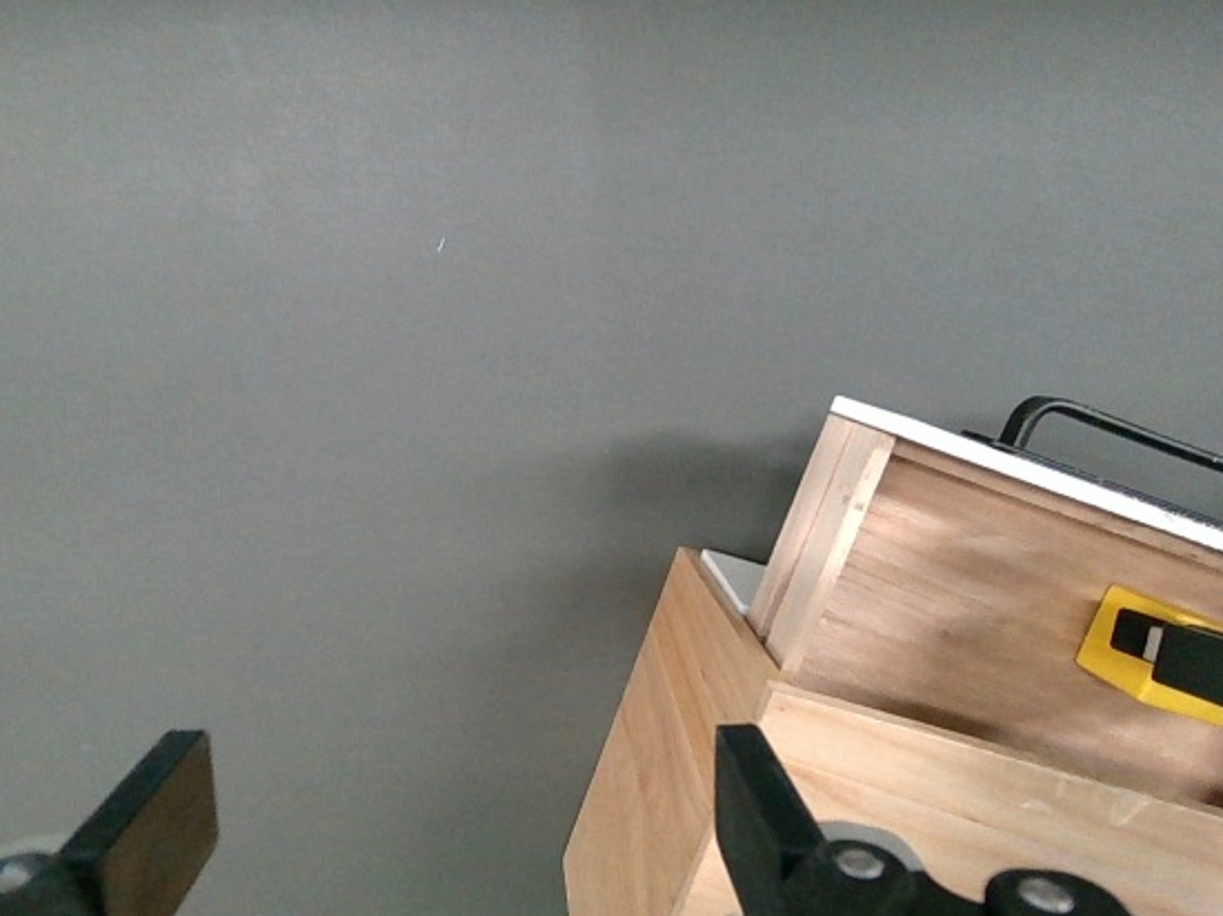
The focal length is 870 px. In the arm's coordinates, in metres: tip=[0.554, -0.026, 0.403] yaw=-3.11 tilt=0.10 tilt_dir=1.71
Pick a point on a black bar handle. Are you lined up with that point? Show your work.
Black bar handle: pixel (1032, 410)
Spot straight below the gripper: (500, 436)
Gap right in the image ≈ 0.261 m
Gap up in the image ≈ 0.032 m
Image right, in the arm's axes = (cos(yaw), sin(yaw)) = (cos(-3.11), sin(-3.11)) = (-1.000, -0.032)
Image up, in the arm's axes = (-sin(yaw), cos(yaw)) = (0.032, -1.000)
Move = gap right × image right + gap up × image up = 0.261 × (-1.000, -0.032) + 0.032 × (0.032, -1.000) = (-0.260, -0.040) m
Goal = tip + move = (0.554, -0.026) + (-0.260, -0.040) = (0.294, -0.066) m
Length of the move = √((-0.260)² + (-0.040)²) = 0.263 m
Lined up (within 0.02 m)? 0.263 ≥ 0.02, so no
